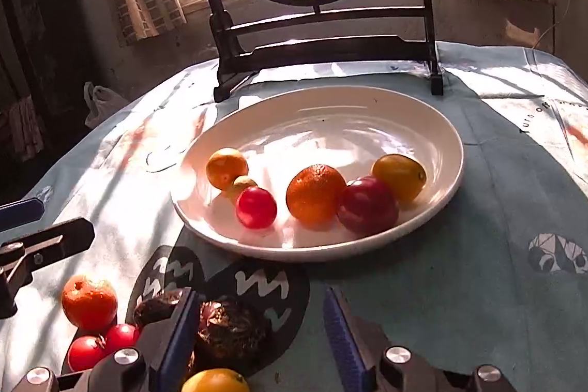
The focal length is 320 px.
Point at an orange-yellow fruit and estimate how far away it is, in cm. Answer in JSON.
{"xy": [226, 163], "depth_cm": 26.5}
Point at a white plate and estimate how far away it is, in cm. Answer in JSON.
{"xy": [344, 128], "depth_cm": 32.3}
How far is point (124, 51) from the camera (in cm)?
131.0
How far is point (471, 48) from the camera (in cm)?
44.5
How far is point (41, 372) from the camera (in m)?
0.062
